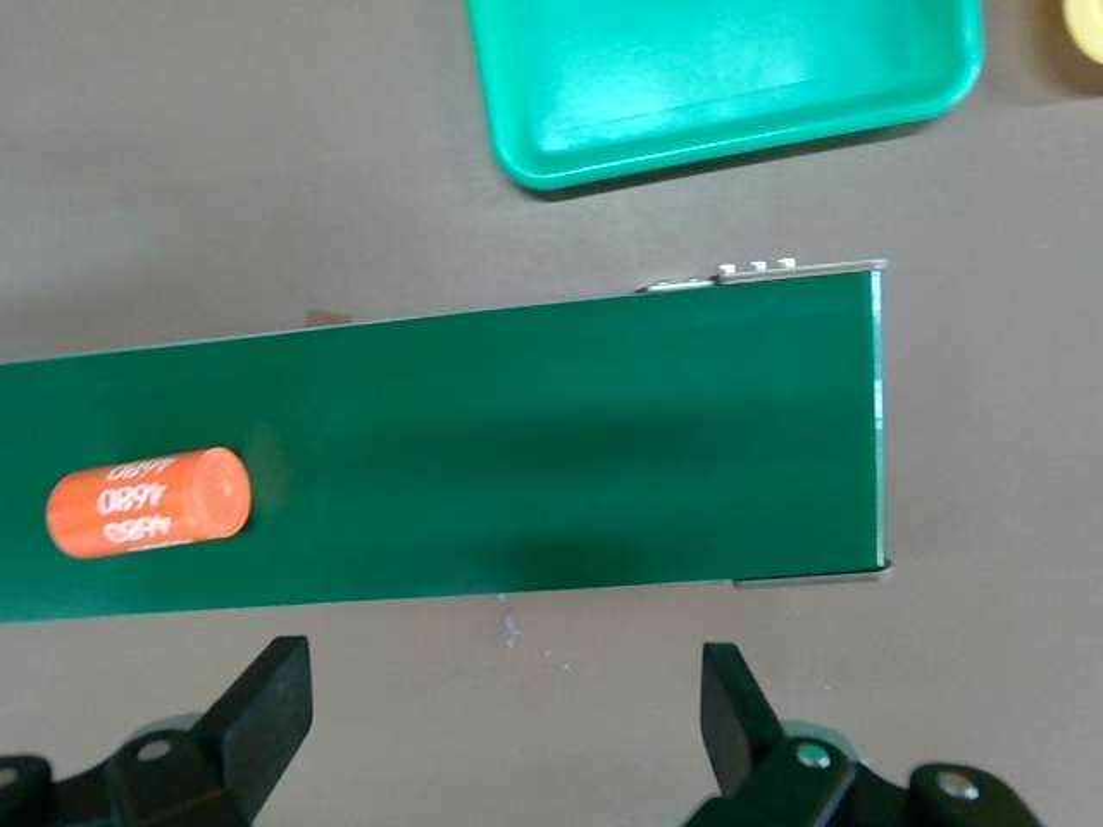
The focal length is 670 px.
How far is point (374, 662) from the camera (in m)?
0.45
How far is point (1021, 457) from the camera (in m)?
0.39
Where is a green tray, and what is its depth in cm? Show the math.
Position in the image: (598, 87)
Opposite edges: (485, 94), (964, 94)
Apparent span = 964 − 485 = 479 px
Real span ≈ 24.7 cm
Depth = focal length × real span / apparent span = 670 × 24.7 / 479 = 34.5 cm
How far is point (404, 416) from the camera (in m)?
0.34
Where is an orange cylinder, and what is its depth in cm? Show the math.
Position in the image: (181, 498)
Opposite edges: (47, 519), (250, 488)
Apparent span = √((250 − 47)² + (519 − 488)²) = 205 px
Real span ≈ 10.2 cm
Depth = focal length × real span / apparent span = 670 × 10.2 / 205 = 33.3 cm
